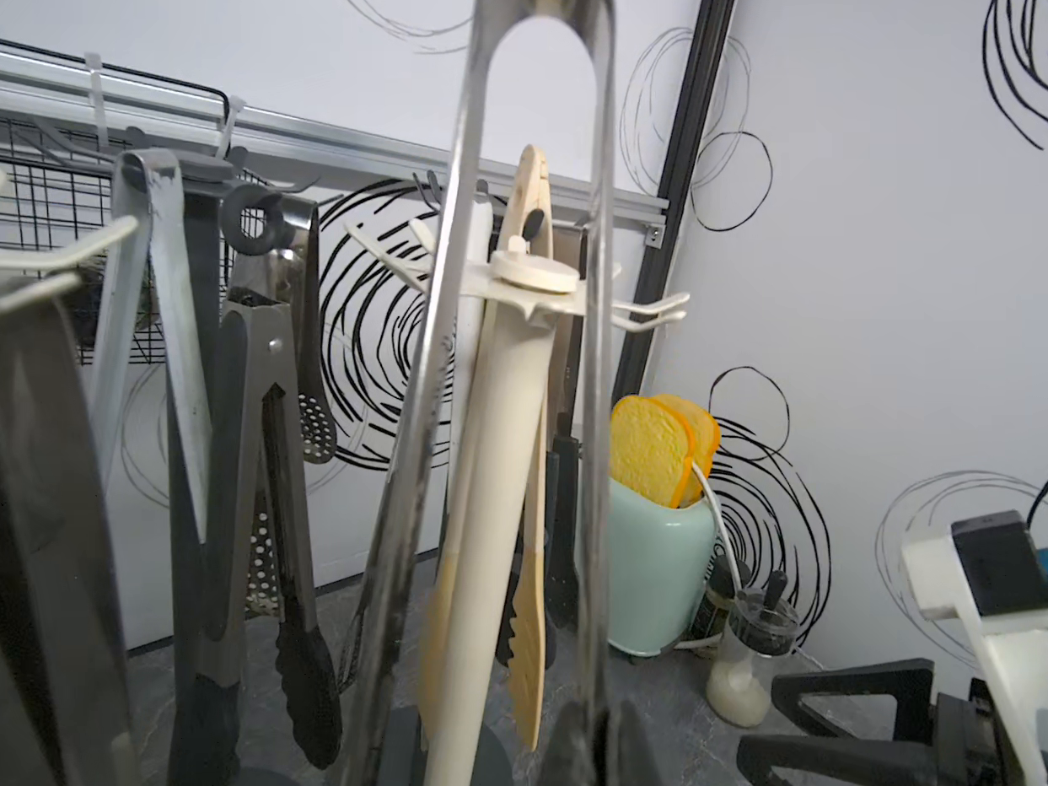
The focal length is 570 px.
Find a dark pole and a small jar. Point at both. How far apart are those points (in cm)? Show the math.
Dark pole: pixel (631, 372), depth ≈ 84.8 cm
Small jar: pixel (760, 632), depth ≈ 52.4 cm
Difference across the image ≈ 26.1 cm
Depth difference = 84.8 - 52.4 = 32.4 cm
Straight-line distance = √(difference across the image² + depth difference²) = √(26.1² + 32.4²) = 41.6 cm
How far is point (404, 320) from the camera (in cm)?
59.5
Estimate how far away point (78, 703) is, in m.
0.104
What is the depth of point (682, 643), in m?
0.618
